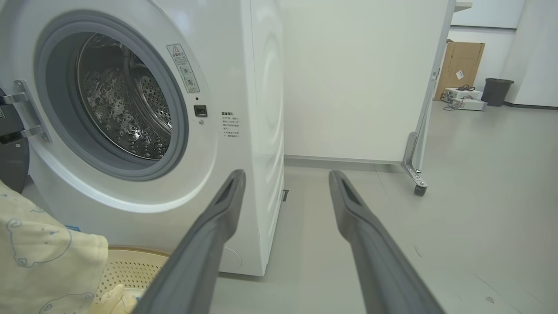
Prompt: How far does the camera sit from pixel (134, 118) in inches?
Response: About 21.1 inches.

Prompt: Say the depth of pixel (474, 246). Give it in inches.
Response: About 25.9 inches.

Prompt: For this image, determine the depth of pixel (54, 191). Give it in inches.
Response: About 19.7 inches.

